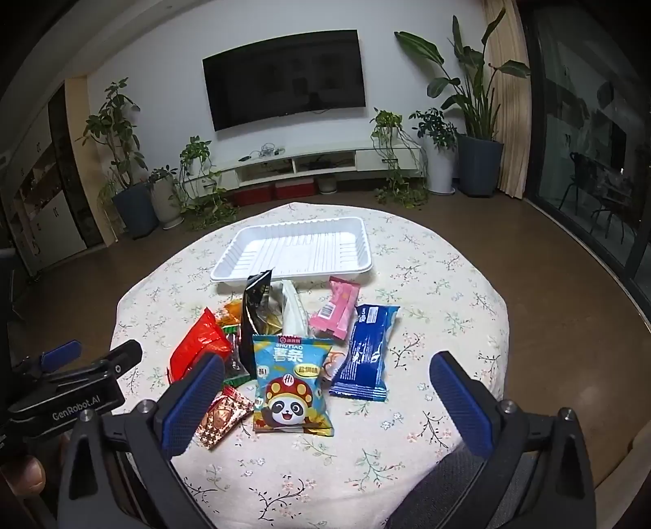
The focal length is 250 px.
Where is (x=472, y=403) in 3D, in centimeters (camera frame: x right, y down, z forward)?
(5.0, 4.1, 6.7)

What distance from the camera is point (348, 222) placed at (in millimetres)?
524

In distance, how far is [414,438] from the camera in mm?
196

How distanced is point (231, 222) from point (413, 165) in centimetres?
157.6

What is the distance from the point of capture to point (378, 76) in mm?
1633

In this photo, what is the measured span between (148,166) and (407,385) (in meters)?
2.855

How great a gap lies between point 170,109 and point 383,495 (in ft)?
9.373

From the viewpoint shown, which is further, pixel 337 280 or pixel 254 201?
pixel 254 201

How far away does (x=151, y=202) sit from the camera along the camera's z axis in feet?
6.260

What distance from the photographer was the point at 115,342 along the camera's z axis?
0.324 metres

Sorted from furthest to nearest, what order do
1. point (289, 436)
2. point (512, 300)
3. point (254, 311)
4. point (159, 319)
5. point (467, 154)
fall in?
point (467, 154) > point (512, 300) > point (159, 319) > point (254, 311) > point (289, 436)

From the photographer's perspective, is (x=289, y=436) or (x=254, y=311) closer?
(x=289, y=436)

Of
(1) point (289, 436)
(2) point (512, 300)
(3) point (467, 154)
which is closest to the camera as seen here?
(1) point (289, 436)

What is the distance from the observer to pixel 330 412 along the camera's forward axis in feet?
0.765

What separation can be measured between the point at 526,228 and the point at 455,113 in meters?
1.266

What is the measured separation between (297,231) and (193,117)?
2240 millimetres

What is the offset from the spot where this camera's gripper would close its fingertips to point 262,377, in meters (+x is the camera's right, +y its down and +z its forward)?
(-0.065, 0.058, 0.103)

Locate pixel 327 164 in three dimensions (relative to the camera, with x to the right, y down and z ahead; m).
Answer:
(0.009, -1.035, 2.017)

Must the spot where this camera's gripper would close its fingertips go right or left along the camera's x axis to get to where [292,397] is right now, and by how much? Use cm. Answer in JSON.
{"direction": "left", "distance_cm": 3.3}

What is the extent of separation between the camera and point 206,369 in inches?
3.46

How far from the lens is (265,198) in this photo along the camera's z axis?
2.108m

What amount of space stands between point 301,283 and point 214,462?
11.72 inches

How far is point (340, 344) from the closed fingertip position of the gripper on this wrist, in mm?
179

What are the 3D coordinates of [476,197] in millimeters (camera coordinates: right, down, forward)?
(1351, -767, 1869)

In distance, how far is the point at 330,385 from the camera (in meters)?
0.251

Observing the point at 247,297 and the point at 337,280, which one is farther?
the point at 337,280

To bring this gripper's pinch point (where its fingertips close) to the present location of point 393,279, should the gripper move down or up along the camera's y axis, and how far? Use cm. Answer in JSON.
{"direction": "up", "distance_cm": 4.2}
